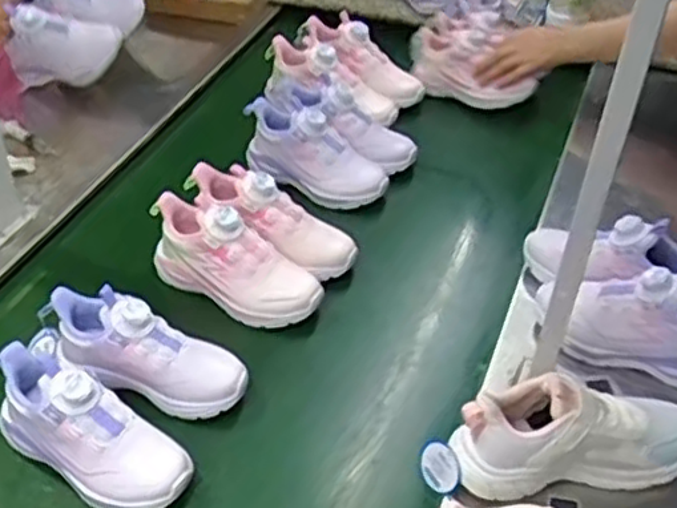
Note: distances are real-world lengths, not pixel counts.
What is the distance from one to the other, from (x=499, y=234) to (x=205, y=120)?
485 millimetres

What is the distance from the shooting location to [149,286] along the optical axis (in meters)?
1.020

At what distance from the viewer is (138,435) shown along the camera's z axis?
774 millimetres

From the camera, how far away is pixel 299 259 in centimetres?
103.0

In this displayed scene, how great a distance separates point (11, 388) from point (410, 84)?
81.3cm

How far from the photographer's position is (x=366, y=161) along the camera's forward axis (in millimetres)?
1174

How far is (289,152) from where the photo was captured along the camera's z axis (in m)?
1.159

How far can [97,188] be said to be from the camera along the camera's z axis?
1196 mm

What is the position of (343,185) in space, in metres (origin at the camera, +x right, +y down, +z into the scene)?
(0.007, -0.095, 1.153)

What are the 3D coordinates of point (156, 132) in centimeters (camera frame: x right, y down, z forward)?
(-29.0, -19.4, 130.6)

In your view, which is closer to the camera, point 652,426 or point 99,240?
point 652,426

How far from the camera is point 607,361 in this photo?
2.985 ft

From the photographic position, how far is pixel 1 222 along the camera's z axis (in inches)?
40.55

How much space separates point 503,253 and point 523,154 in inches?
11.55

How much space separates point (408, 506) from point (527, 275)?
367 mm

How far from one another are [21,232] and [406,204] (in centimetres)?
52.3

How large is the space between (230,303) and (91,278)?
192 mm

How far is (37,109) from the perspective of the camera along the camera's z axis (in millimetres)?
1387

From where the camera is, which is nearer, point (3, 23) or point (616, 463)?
point (616, 463)

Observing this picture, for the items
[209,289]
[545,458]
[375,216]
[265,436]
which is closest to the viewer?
[545,458]

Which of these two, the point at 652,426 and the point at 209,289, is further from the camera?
the point at 209,289

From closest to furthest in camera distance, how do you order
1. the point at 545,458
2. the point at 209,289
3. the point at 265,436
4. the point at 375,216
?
the point at 545,458 → the point at 265,436 → the point at 209,289 → the point at 375,216

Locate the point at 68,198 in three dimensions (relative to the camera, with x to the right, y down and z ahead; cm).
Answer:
(-37.7, -7.7, 114.1)
